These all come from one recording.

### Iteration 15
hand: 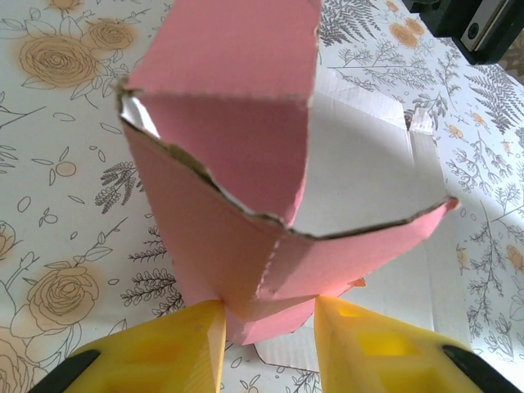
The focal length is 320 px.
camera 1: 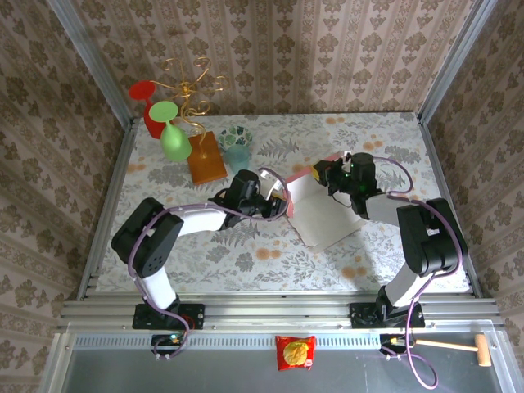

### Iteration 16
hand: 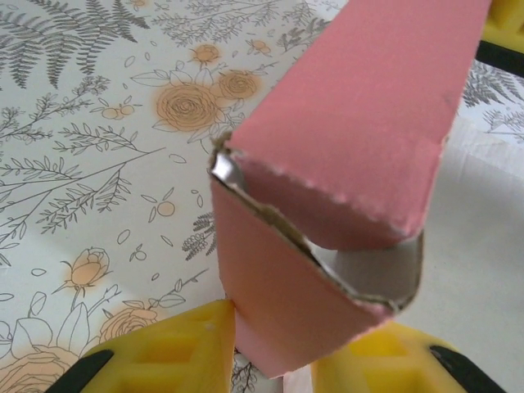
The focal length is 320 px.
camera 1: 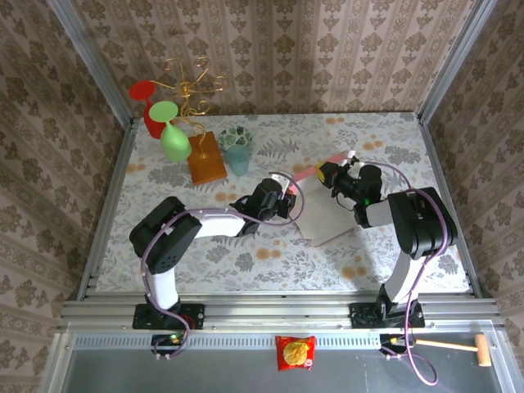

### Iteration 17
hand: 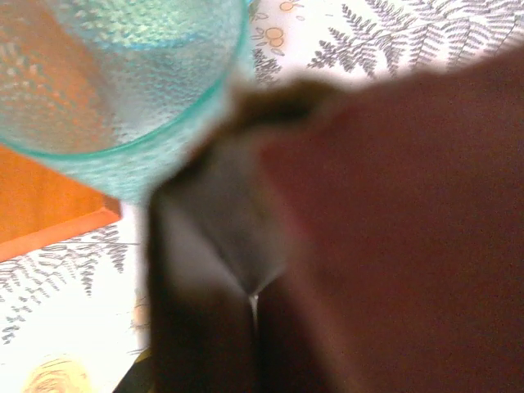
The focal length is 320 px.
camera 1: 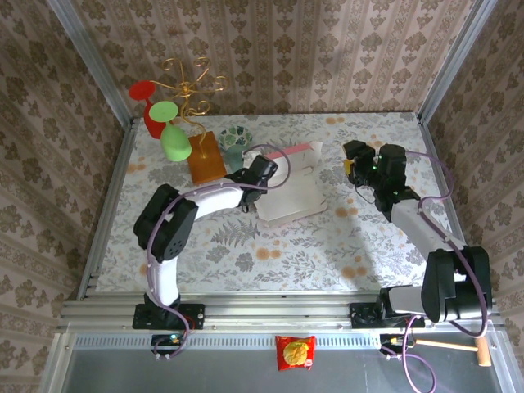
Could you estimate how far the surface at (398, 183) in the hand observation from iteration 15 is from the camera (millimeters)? 258
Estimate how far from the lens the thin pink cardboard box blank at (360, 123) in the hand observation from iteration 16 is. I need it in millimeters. 53
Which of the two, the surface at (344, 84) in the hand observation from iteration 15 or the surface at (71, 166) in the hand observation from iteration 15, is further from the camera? surface at (344, 84) in the hand observation from iteration 15
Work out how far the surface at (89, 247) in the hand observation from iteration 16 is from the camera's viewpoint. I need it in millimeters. 158
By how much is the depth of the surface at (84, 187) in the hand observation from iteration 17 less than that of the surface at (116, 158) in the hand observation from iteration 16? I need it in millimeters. 25
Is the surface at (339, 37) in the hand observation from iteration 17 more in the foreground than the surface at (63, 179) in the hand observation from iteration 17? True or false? false
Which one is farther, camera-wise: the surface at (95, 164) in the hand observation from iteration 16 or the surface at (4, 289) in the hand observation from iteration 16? surface at (95, 164) in the hand observation from iteration 16
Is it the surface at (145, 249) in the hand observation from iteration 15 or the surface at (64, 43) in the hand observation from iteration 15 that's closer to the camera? surface at (145, 249) in the hand observation from iteration 15
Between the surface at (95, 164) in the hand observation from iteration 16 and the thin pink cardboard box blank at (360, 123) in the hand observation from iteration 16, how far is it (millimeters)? 170
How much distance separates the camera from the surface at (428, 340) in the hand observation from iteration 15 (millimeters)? 66
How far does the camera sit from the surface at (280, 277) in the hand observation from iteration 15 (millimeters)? 66
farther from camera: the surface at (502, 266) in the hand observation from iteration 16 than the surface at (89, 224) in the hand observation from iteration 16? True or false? true
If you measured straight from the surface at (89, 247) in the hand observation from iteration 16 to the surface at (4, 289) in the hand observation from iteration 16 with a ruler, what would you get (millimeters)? 38
